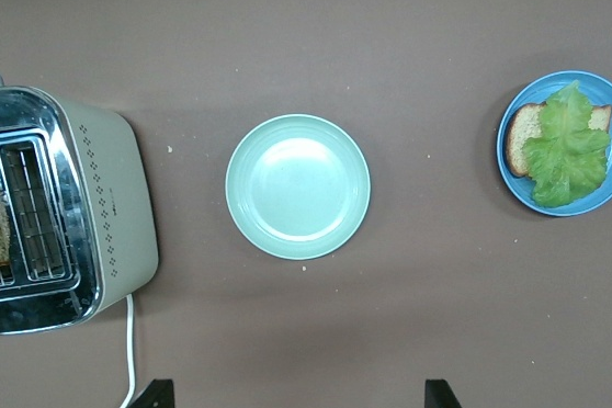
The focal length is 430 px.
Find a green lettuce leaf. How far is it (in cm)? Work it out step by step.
Location: (567, 161)
Edge pixels: (541, 113), (587, 194)
Size in the image = √((587 - 541)² + (194 - 113)²) = 93 px
Physical size ≈ 13.4 cm
Depth = focal length × physical size / size in the image = 430 × 13.4 / 93 = 62.0 cm
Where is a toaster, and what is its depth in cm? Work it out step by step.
Location: (59, 157)
Edge pixels: (65, 100), (65, 325)
Size in the image = 325 - 100 = 225 px
Physical size ≈ 23.5 cm
Depth = focal length × physical size / size in the image = 430 × 23.5 / 225 = 44.9 cm
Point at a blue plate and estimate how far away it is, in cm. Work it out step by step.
Location: (599, 90)
Edge pixels: (567, 70), (567, 215)
Size in the image = 215 - 70 = 145 px
Physical size ≈ 20.2 cm
Depth = focal length × physical size / size in the image = 430 × 20.2 / 145 = 59.9 cm
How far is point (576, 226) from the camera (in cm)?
62.7
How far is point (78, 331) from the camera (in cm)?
63.0
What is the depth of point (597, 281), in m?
0.638
